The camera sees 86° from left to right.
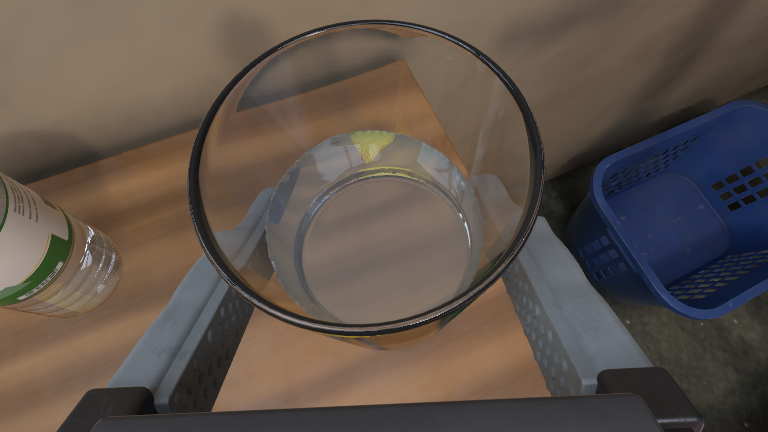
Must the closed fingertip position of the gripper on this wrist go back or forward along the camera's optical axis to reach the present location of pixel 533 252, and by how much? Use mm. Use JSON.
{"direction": "back", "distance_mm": 58}

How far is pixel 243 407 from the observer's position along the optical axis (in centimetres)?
27.0

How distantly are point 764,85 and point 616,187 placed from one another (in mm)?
786

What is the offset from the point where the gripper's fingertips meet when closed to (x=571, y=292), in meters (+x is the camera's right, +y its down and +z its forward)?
(0.045, 0.024, -0.073)

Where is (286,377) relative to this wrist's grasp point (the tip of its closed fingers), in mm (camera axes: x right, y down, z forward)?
(-64, 116, 111)

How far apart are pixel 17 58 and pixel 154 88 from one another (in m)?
0.08

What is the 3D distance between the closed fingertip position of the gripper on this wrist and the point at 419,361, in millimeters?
164

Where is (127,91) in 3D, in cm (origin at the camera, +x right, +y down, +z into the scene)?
(-18.2, -8.8, 29.3)

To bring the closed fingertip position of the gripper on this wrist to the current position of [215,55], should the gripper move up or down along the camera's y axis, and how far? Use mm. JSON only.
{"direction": "up", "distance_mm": 109}

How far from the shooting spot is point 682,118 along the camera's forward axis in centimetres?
127.3

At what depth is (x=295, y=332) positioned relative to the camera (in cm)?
28.9

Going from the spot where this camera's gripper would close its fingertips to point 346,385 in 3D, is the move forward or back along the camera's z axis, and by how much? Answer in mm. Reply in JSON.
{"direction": "forward", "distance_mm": 112}

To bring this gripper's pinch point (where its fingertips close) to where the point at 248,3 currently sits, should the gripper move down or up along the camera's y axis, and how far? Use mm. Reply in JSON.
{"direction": "up", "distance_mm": 134}

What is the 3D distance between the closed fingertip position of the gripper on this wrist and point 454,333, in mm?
167

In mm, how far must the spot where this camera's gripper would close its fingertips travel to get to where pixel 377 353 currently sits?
158

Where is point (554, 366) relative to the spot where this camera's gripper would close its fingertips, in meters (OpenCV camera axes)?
(0.038, 0.039, -0.080)

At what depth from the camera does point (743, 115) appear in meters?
1.04

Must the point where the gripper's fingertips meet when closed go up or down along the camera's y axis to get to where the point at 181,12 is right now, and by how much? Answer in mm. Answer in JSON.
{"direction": "up", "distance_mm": 121}

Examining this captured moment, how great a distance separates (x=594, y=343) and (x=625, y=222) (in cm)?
126.9

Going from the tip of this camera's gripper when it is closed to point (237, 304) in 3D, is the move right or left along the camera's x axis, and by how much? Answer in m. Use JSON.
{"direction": "left", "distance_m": 0.038}
